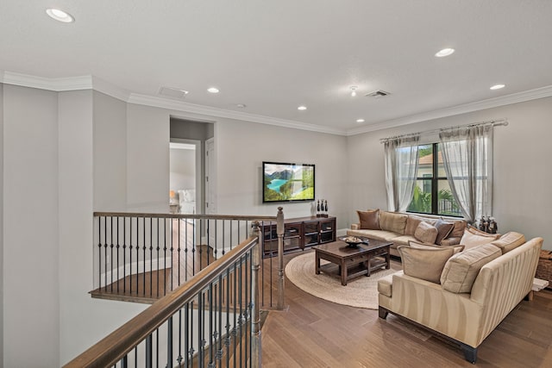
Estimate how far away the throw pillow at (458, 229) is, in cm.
435.2
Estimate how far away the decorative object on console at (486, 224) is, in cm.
422.7
